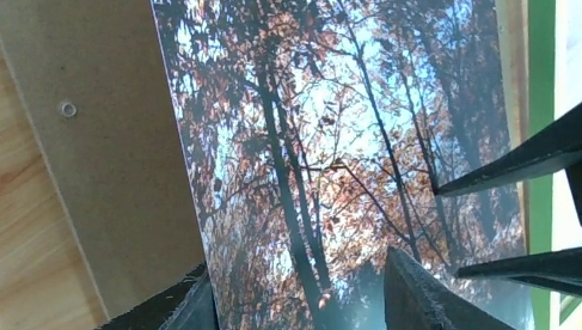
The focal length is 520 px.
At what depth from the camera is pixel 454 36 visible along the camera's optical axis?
0.291 m

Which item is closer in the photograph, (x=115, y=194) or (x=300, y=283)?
(x=115, y=194)

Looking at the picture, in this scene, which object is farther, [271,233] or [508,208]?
[508,208]

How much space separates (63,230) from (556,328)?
1.436 feet

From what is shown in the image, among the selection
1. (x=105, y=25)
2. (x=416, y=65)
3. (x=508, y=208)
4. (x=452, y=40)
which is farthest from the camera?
(x=508, y=208)

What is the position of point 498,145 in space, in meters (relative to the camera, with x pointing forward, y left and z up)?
(0.341, -0.139, 0.013)

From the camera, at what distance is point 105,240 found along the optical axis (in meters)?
0.159

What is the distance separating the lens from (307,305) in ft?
0.708

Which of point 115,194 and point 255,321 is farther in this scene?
point 255,321

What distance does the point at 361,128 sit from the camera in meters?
0.238

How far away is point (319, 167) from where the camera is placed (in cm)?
21.8

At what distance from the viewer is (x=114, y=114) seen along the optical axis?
159mm

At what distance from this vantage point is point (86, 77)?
0.153 meters

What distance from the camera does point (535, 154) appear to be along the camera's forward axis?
0.831 ft

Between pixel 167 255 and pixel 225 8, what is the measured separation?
85 mm

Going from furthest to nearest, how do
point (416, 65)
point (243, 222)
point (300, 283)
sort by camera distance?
1. point (416, 65)
2. point (300, 283)
3. point (243, 222)

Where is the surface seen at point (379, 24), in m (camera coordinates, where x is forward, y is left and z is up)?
(0.244, -0.042, 0.065)

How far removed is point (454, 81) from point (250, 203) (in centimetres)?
16.3

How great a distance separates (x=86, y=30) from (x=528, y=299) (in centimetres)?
37.4

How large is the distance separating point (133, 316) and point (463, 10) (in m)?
0.266

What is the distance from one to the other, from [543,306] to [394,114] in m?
0.286

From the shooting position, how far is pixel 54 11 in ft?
0.482

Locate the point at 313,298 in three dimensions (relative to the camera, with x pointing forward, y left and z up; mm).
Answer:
(218, -10, -57)
